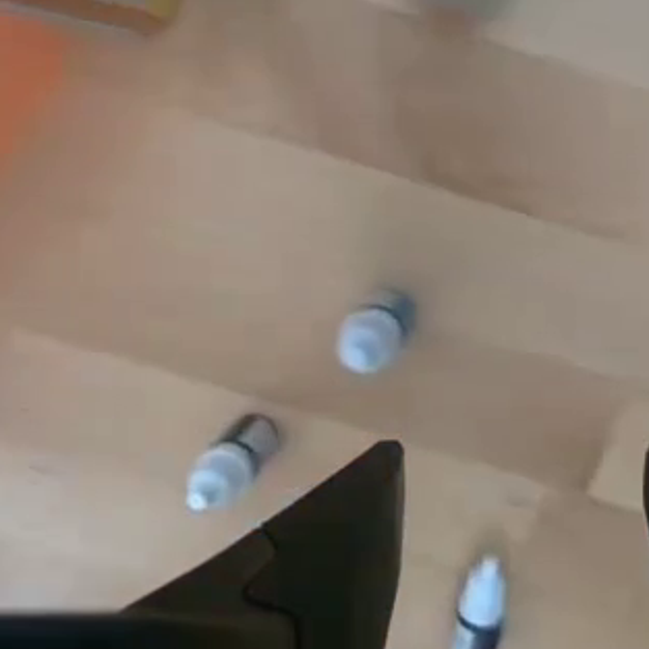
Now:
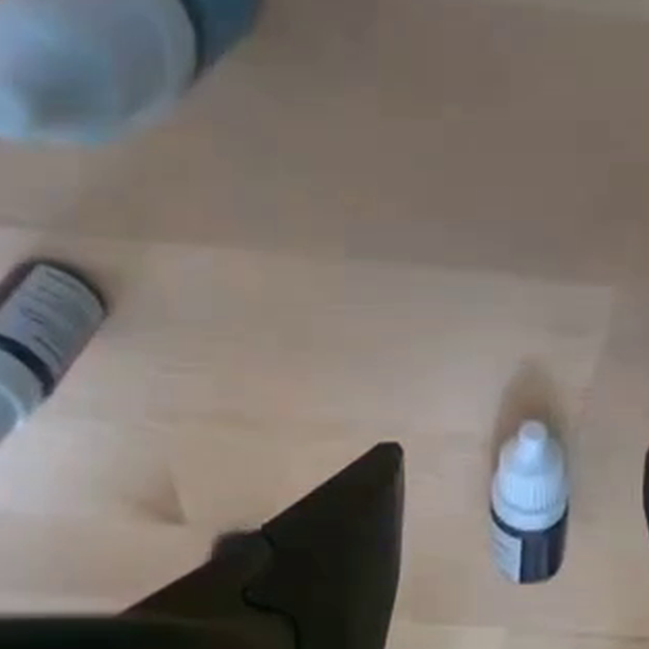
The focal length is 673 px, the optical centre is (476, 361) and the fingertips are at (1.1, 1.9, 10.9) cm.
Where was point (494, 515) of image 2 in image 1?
[459, 616]
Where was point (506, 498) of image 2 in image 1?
[469, 602]
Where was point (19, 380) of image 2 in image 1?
[250, 465]
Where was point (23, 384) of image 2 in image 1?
[250, 467]
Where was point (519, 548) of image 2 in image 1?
[471, 642]
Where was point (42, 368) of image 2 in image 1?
[257, 463]
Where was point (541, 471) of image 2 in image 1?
[493, 584]
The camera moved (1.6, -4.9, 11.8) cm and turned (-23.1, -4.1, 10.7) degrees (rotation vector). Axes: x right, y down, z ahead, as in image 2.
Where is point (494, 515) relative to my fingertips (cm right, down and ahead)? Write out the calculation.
Same point in image 1: (459, 616)
Lens distortion: small
Corrected for the turn = (459, 616) rotated by (23.1, 4.1, -10.7) degrees = (527, 329)
Disparity in y = 329 - 515 = -186 px
Pixels from centre = 329 - 361 = -32 px
Depth = (focal length * move down - pixels from centre * move ahead) / disparity = (673 * (-4.9) - (-32) * 11.8) / (-186) = (-3297.7 - (-377.6)) / (-186) = -2920.1 / (-186) = 15.7 cm
Right of the camera = (x - centre x) * depth / focal length = (494 - 476) * 15.7 / 673 = 0.4 cm
Down from the camera = (y - centre y) * depth / focal length = (515 - 361) * 15.7 / 673 = 3.6 cm
Offset = (right, down, depth) - fingertips = (0.4, 3.6, 15.7) - (1.1, 1.9, 10.9) = (-0.7, 1.7, 4.8) cm
Between the fingers? no
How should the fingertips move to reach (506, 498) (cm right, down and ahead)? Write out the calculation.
Same point in image 1: (469, 602)
Lens distortion: small
Corrected for the turn = (469, 602) rotated by (23.1, 4.1, -10.7) degrees = (534, 316)
Disparity in y = 316 - 498 = -182 px
Pixels from centre = 316 - 361 = -45 px
Depth = (focal length * move down - pixels from centre * move ahead) / disparity = (673 * (-4.9) - (-45) * 11.8) / (-182) = (-3297.7 - (-531)) / (-182) = -2766.7 / (-182) = 15.2 cm
Right of the camera = (x - centre x) * depth / focal length = (506 - 476) * 15.2 / 673 = 0.7 cm
Down from the camera = (y - centre y) * depth / focal length = (498 - 361) * 15.2 / 673 = 3.1 cm
Offset = (right, down, depth) - fingertips = (0.7, 3.1, 15.2) - (1.1, 1.9, 10.9) = (-0.4, 1.2, 4.3) cm
Between the fingers? no
